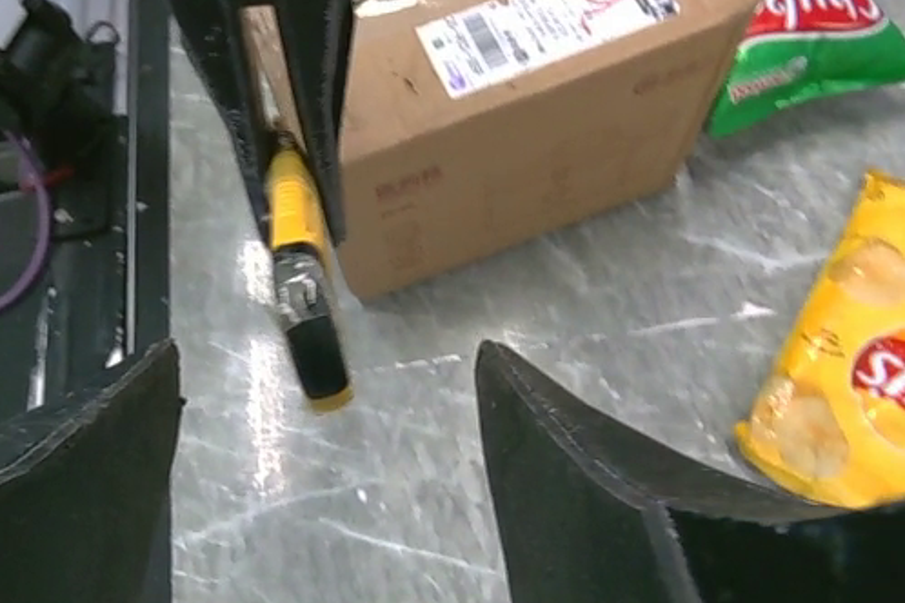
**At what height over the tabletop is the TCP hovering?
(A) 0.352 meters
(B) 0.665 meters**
A

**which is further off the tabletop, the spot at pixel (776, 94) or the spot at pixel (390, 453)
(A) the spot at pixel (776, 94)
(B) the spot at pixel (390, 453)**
A

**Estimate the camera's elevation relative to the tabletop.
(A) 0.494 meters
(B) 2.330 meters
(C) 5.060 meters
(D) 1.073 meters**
A

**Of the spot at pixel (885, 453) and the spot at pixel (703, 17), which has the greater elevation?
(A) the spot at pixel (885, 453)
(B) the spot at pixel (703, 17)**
B

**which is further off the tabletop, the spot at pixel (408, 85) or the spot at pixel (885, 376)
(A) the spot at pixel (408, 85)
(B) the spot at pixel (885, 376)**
A

